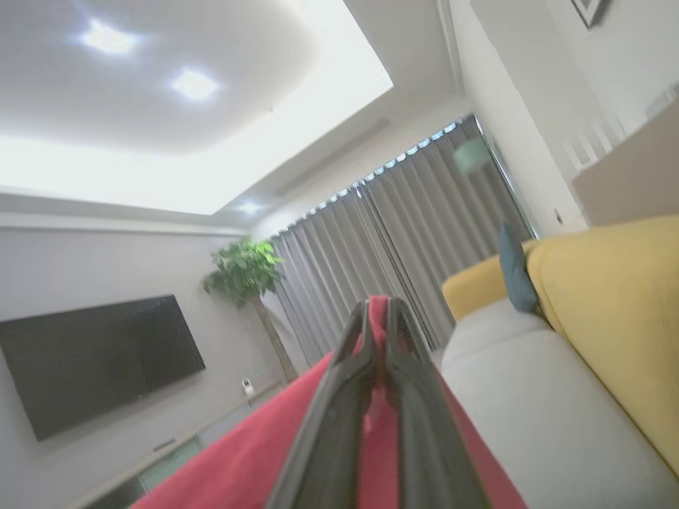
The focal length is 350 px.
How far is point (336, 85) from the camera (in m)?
2.772
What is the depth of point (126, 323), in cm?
256.3
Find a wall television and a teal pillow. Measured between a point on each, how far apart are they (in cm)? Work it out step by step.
Wall television: at (94, 360), depth ≈ 225.6 cm
Teal pillow: at (513, 272), depth ≈ 180.3 cm
Difference in the image plane ≈ 264.0 cm
Depth difference = 225.6 − 180.3 = 45.3 cm
Straight-line distance = √(difference in the image plane² + depth difference²) = √(264.0² + 45.3²) = 267.9 cm
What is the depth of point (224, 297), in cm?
367.8
